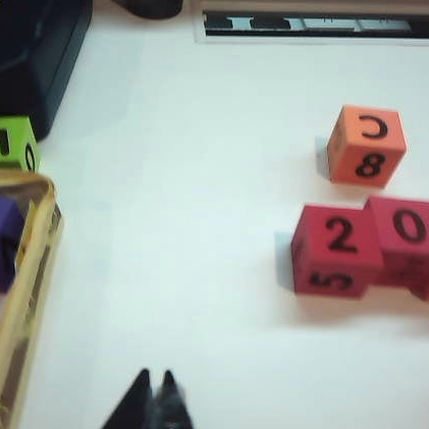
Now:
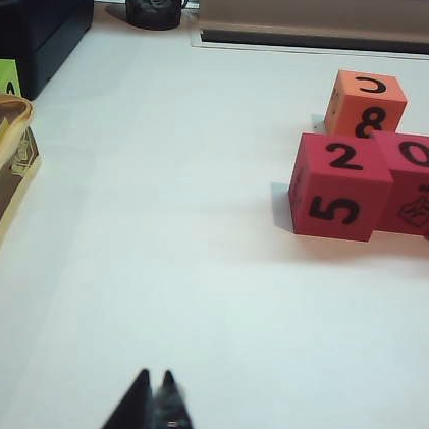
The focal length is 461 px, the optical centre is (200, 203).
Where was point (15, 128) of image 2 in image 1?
[42, 211]
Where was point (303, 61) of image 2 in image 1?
[309, 57]
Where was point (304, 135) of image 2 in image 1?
[306, 206]
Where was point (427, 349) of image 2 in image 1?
[400, 415]
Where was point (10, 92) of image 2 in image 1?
[29, 156]
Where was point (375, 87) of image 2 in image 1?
[377, 129]
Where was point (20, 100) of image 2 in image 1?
[43, 178]
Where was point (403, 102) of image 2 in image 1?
[402, 150]
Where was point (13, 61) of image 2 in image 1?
[27, 119]
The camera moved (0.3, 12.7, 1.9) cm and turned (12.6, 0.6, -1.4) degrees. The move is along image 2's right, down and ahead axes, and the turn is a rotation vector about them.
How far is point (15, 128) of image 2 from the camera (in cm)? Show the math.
Match in image 1: (42, 211)
Lens distortion: small
With the camera's turn undone = (42, 211) rotated by (-12.6, -0.6, 1.4) degrees = (31, 311)
Shift in y = 311 - 128 = 183 px
Pixels from centre = 311 - 203 = 108 px
Depth = (focal length · move down - pixels from centre · move ahead) / shift = (461 · 12.7 - 108 · 1.9) / 183 = (5854.7 - 205.2) / 183 = 5649.5 / 183 = 30.9 cm
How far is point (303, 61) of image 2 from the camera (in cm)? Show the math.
Match in image 1: (309, 57)
Lens distortion: small
With the camera's turn undone = (309, 57) rotated by (-12.6, -0.6, 1.4) degrees = (302, 166)
Shift in y = 166 - 61 = 105 px
Pixels from centre = 166 - 203 = -37 px
Depth = (focal length · move down - pixels from centre · move ahead) / shift = (461 · 12.7 - (-37) · 1.9) / 105 = (5854.7 - (-70.3)) / 105 = 5925 / 105 = 56.4 cm
